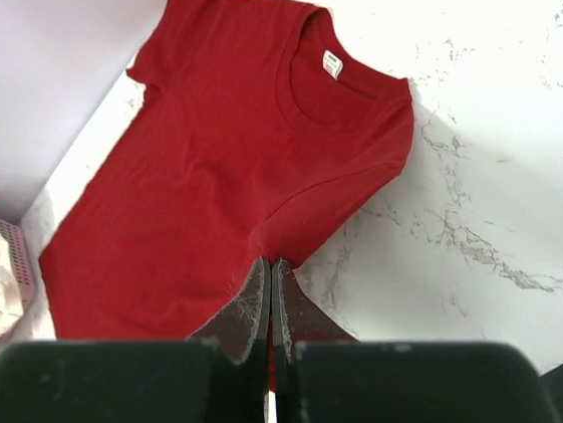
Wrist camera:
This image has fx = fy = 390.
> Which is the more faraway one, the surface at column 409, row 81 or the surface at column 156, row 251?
the surface at column 156, row 251
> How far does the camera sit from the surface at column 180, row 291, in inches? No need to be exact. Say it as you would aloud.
nineteen inches
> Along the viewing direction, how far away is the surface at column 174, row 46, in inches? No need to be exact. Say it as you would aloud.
twenty-four inches
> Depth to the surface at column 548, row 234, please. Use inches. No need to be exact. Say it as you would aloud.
eleven inches
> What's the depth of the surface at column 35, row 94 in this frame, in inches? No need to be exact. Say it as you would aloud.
twenty-six inches
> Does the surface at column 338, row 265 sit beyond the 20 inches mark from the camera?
no
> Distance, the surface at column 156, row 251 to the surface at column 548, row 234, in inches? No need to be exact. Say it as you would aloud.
seventeen inches
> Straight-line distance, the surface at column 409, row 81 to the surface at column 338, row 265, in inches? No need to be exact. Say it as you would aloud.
seven inches
